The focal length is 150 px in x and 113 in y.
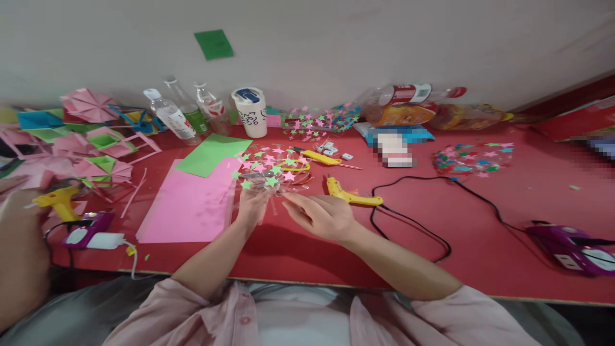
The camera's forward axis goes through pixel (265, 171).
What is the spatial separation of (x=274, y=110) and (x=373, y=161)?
0.378m

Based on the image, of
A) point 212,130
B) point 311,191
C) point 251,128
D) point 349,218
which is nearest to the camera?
point 349,218

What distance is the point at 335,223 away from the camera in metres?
0.175

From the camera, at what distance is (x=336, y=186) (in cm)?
38.0

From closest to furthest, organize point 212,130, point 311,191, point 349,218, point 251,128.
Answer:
point 349,218 < point 311,191 < point 251,128 < point 212,130

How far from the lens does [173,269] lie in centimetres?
32.4

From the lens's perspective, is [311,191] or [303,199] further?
[311,191]

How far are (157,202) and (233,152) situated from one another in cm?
28.1

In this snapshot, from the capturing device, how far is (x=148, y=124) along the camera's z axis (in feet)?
1.800

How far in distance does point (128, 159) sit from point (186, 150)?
210 mm

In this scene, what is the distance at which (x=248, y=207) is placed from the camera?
11.28 inches

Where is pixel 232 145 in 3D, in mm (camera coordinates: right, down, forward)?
(-115, -121, 523)

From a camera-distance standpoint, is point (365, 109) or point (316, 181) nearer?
point (316, 181)

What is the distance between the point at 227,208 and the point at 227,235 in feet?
0.359

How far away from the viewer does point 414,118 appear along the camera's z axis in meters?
0.451

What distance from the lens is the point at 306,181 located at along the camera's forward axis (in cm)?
42.0

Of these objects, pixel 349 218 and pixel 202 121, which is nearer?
pixel 349 218

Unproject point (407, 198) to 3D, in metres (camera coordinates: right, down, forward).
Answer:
(0.342, 0.086, 0.368)

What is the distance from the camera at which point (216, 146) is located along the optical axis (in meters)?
0.523

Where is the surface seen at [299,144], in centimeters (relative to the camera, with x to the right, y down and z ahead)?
(11.1, -12.1, 50.3)

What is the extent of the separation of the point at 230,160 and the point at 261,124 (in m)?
0.179

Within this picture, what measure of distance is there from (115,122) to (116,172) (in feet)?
0.876

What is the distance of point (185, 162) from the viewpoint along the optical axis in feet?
1.614
